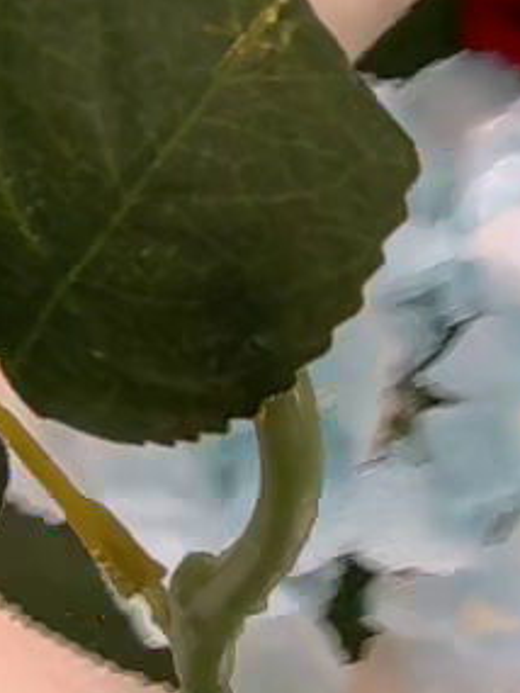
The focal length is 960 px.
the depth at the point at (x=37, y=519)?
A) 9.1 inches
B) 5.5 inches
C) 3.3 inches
A
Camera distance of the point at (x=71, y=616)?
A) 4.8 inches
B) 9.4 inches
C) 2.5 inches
B
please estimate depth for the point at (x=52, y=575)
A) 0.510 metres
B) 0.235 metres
B
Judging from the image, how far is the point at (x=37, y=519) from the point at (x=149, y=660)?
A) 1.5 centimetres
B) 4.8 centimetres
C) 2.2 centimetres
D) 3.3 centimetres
B
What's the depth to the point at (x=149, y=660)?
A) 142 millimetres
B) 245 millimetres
B
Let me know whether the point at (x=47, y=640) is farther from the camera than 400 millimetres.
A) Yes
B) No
B
